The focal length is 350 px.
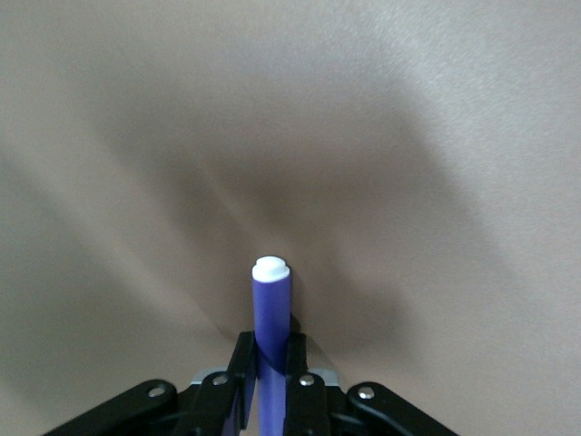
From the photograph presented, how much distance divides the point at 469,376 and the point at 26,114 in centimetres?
21.4

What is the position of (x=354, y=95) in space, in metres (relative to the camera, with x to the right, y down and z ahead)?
(0.021, -0.044, 0.122)

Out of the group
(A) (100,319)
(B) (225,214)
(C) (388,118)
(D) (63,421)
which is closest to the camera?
(C) (388,118)

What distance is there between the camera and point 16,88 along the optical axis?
0.14 metres

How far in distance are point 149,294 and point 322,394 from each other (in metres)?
0.09

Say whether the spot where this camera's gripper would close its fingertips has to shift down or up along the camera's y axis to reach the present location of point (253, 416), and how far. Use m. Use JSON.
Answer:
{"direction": "down", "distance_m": 0.034}

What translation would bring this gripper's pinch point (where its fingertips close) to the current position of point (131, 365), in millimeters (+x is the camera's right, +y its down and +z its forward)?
(-71, 9, 10)

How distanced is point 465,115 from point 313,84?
2.07 inches

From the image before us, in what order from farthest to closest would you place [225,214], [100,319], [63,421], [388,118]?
1. [63,421]
2. [100,319]
3. [225,214]
4. [388,118]

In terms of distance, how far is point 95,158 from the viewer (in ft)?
0.47

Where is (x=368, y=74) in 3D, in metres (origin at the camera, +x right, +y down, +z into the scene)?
(0.025, -0.050, 0.119)

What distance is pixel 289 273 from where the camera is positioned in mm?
142

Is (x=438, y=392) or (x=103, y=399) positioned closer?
(x=438, y=392)

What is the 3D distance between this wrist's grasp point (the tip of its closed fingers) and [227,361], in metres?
0.02

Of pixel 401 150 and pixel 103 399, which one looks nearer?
pixel 401 150

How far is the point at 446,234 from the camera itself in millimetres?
131

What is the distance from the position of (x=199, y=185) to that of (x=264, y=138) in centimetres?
3.3

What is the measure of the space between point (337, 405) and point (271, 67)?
0.12 meters

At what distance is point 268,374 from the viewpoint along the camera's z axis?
0.497 feet

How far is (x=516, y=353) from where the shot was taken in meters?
0.14

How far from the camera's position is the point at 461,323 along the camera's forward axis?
141mm

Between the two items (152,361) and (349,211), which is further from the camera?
(152,361)

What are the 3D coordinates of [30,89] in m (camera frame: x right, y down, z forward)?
(-0.105, -0.053, 0.139)

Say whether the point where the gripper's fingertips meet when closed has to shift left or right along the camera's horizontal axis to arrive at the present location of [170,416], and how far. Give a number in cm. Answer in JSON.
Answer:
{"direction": "left", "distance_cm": 2.7}

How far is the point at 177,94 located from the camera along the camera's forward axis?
0.430 feet

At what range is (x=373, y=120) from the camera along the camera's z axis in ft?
0.40

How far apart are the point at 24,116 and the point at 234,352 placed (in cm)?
12.9
